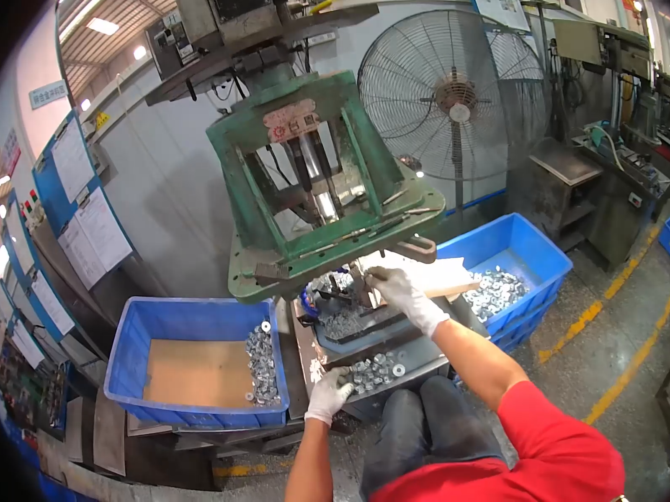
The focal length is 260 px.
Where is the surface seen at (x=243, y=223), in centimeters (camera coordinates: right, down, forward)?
(-15.2, -4.5, 40.7)

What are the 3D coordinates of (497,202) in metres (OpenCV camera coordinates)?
(1.038, -0.320, 1.399)

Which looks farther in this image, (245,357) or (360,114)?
(245,357)

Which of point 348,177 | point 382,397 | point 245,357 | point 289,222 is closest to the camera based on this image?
point 348,177

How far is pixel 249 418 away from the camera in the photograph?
53.2 cm

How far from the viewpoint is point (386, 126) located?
3.105ft

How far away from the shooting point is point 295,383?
22.59 inches

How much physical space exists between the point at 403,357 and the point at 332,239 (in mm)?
364

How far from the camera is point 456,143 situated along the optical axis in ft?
2.977

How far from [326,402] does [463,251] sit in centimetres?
78.9

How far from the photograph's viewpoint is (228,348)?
82.5 cm

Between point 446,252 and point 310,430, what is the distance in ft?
2.614

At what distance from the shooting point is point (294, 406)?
0.516m

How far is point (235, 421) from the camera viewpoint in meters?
0.543

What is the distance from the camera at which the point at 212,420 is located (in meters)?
0.531

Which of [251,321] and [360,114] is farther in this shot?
[251,321]

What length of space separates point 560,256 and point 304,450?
0.985m

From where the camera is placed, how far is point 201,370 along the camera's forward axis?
70.0 cm

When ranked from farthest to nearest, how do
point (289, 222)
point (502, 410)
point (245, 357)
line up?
point (289, 222)
point (245, 357)
point (502, 410)

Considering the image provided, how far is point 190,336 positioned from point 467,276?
89.2 centimetres

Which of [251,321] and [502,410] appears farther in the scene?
[251,321]

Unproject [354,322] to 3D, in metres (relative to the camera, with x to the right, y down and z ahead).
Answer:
(0.042, 0.165, 0.575)

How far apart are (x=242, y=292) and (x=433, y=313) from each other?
32.3 cm
